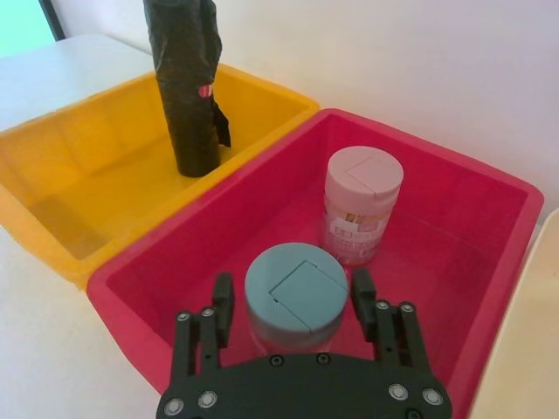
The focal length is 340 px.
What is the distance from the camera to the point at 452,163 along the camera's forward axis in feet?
0.817

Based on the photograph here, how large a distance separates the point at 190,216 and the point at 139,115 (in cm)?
18.7

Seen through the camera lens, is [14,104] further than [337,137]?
Yes

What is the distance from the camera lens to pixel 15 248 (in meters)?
0.270

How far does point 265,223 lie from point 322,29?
0.667 feet

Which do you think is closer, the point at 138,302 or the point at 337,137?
the point at 138,302

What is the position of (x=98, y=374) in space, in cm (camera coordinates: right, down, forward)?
(-11.3, 10.2, 21.0)

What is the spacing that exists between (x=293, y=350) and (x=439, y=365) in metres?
0.119

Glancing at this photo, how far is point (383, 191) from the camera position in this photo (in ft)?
0.679

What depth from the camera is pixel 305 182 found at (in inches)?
12.06

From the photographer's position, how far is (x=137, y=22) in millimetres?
510

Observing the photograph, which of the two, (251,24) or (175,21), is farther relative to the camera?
(251,24)

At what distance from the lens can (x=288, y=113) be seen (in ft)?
1.034

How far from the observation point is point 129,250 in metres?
0.188

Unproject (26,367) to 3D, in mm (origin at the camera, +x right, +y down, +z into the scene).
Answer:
(-159, 99, 213)

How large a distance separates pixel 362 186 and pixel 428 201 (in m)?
0.098

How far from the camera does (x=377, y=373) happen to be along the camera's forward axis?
0.106m
